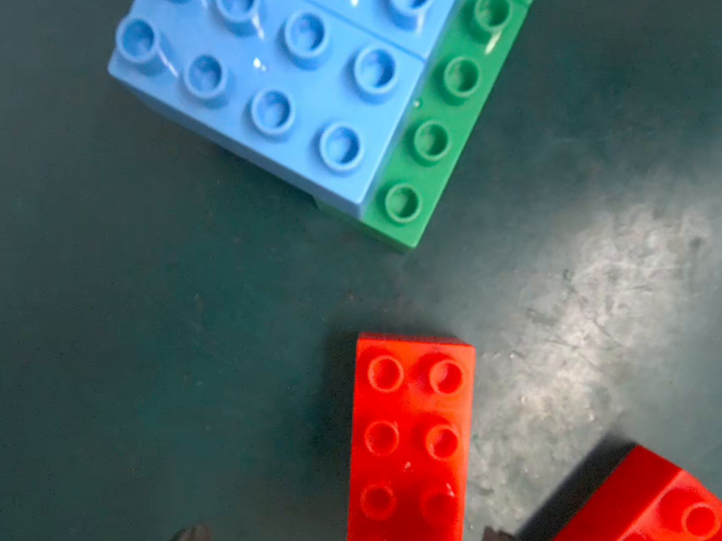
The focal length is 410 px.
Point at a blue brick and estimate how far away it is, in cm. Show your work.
Pixel: (232, 55)
Edge pixels: (133, 5), (390, 139)
Span in pixels = √((390 - 133)² + (139 - 5)²) = 290 px
Physical span ≈ 6.1 cm
Distance = focal length × physical span / span in pixels = 410 × 6.1 / 290 = 8.6 cm
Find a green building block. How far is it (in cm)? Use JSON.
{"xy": [488, 17], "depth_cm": 9.9}
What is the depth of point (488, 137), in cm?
12.2
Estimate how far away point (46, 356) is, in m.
0.132
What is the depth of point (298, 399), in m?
0.130
